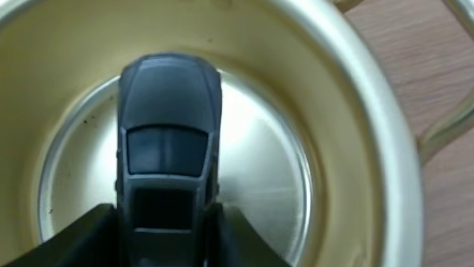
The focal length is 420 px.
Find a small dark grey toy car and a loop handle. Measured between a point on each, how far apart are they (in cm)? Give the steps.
Small dark grey toy car: at (168, 166), depth ≈ 9.7 cm
Loop handle: at (468, 49), depth ≈ 18.2 cm
Gap across the image ≈ 12.9 cm
Depth gap = 18.2 - 9.7 = 8.5 cm
Distance = √(gap across the image² + depth gap²) = √(12.9² + 8.5²) = 15.4 cm
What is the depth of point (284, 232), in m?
0.165
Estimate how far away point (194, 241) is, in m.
0.102
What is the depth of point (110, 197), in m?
0.175
